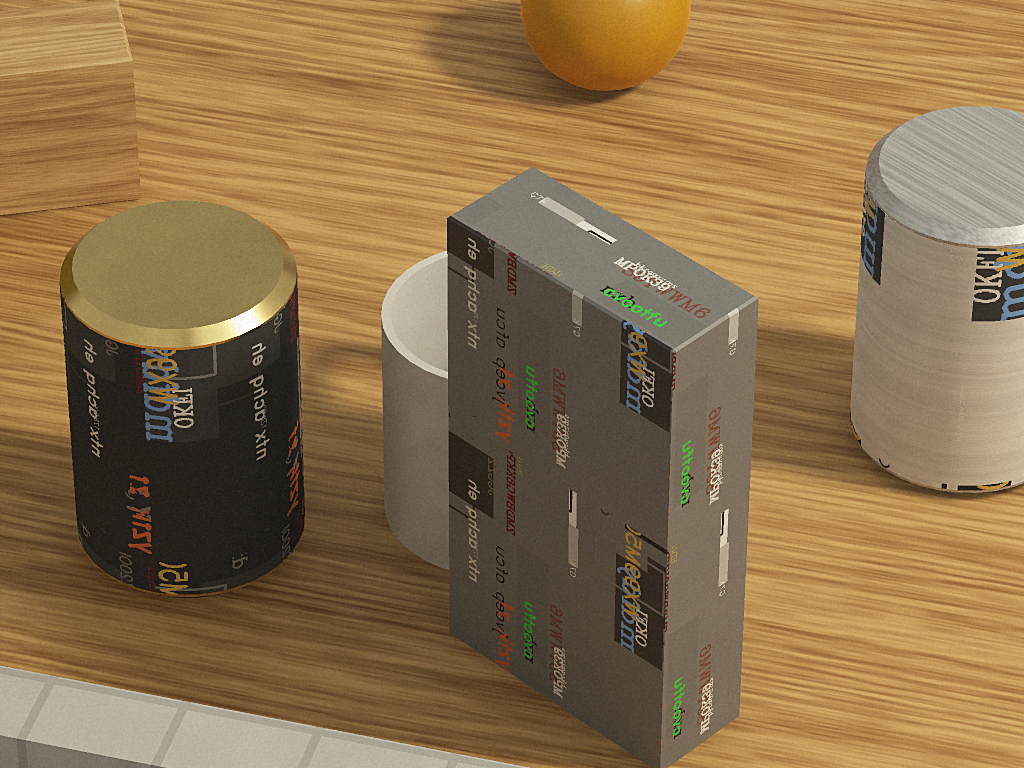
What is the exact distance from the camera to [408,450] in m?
1.498

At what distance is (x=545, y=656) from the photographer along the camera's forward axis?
1.459 m

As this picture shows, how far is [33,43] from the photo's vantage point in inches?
64.53

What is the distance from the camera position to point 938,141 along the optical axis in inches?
59.63

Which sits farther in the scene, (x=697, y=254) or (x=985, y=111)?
(x=697, y=254)

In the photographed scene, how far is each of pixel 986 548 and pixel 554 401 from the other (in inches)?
7.92

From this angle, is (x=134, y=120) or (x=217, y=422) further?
(x=134, y=120)

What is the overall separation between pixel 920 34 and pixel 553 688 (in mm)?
393

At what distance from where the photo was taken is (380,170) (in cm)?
168.7

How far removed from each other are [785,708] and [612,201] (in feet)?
0.883

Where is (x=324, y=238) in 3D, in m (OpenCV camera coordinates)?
(-0.066, -0.051, 1.655)

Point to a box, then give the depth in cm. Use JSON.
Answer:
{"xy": [599, 464], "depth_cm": 139.1}

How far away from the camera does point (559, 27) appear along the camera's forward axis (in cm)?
169.3

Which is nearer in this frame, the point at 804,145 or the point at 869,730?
the point at 869,730

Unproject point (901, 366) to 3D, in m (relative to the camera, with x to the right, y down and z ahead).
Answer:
(0.126, -0.006, 1.520)

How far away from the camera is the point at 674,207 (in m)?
1.670

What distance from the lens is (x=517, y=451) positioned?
1418 millimetres

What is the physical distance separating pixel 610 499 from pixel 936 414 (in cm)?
17.1
